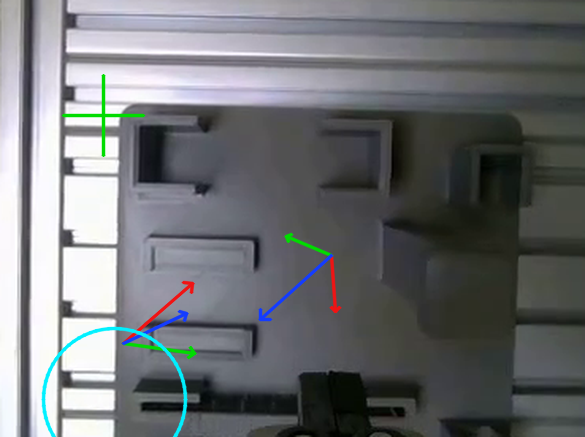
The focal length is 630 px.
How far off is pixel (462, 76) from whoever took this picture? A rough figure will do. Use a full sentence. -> The estimated depth of pixel (462, 76) from the camera is 344 millimetres.
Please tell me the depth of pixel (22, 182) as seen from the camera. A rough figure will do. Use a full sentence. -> Relative to the camera, pixel (22, 182) sits at a depth of 340 millimetres.
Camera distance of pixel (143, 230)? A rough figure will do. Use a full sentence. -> The camera is separated from pixel (143, 230) by 335 millimetres.
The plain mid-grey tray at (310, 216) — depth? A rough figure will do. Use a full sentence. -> The plain mid-grey tray at (310, 216) appears at a camera distance of 337 millimetres.
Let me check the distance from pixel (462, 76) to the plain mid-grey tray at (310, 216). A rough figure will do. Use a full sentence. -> In the real scene, pixel (462, 76) and the plain mid-grey tray at (310, 216) are separated by 114 millimetres, point to point.
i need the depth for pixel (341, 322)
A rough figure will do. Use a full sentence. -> The z-distance from the camera to pixel (341, 322) is 341 millimetres.
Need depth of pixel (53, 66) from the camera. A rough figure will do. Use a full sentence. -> The distance between the camera and pixel (53, 66) comes out to 338 millimetres.
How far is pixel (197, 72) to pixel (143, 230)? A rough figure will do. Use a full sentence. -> The vector from pixel (197, 72) to pixel (143, 230) has a length of 91 millimetres.
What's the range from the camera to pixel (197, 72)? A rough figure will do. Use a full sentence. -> The distance from the camera to pixel (197, 72) is 340 millimetres.
